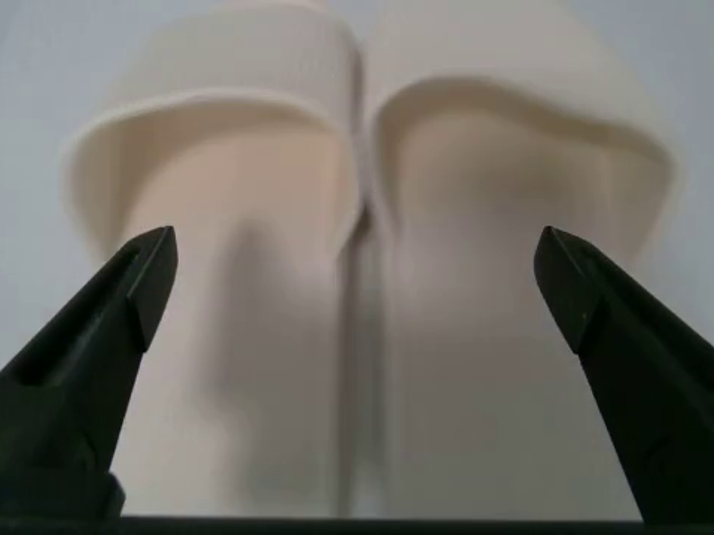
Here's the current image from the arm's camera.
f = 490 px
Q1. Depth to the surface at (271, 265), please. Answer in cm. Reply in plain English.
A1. From where the picture was taken, the surface at (271, 265) is about 19.3 cm away.

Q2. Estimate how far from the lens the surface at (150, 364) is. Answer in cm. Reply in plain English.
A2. The camera sees the surface at (150, 364) at a depth of 18.1 cm.

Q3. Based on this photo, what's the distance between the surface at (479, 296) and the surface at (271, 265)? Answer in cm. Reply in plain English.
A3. Measured in 3D, the distance from the surface at (479, 296) to the surface at (271, 265) is 8.2 cm.

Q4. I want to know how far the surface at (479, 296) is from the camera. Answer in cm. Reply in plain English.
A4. The camera sees the surface at (479, 296) at a depth of 19.0 cm.

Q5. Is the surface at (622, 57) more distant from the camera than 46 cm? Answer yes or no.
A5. no

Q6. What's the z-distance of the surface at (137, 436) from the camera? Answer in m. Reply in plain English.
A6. Measured from the camera, the surface at (137, 436) is 0.168 m away.

